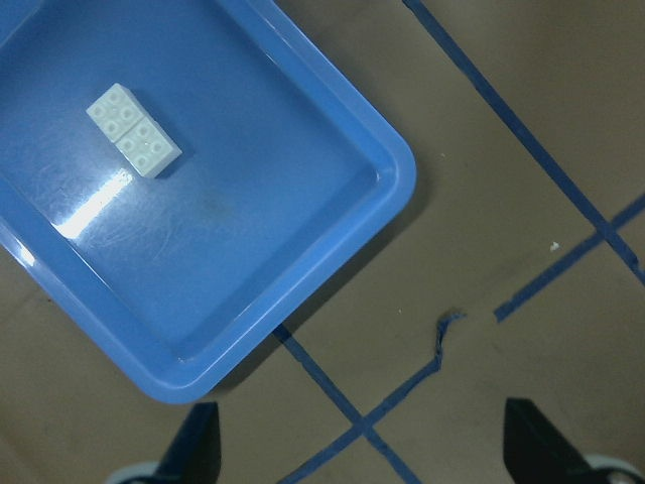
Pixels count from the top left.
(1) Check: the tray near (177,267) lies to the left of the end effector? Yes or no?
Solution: yes
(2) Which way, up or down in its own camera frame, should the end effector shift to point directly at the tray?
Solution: up
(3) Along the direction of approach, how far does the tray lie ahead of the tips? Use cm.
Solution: 21.3
